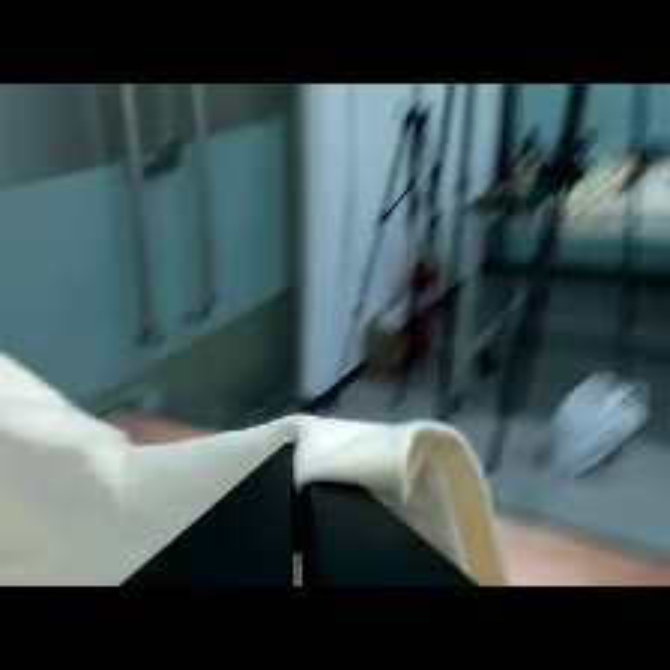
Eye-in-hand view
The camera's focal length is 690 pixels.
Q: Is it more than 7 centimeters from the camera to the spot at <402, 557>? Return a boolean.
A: True
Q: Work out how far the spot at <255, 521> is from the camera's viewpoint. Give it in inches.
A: The depth is 4.8 inches.
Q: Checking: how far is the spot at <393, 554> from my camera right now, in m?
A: Around 0.110 meters.
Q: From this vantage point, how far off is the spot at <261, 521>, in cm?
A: The spot at <261, 521> sits about 12.2 centimeters away.
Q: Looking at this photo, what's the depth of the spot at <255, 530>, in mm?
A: I'd estimate 118 millimeters.
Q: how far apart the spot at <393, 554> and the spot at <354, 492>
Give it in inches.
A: Looks like 1.1 inches.
